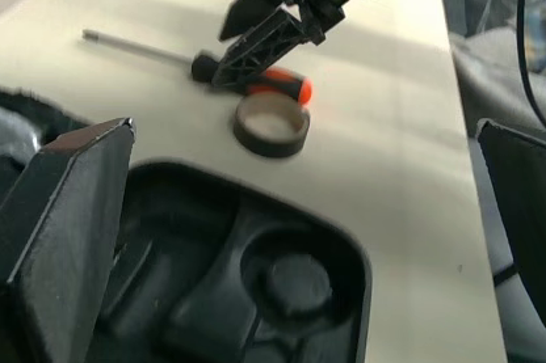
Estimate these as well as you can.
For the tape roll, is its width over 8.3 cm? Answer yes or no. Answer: no
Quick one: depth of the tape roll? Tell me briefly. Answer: It's 36.2 cm away.
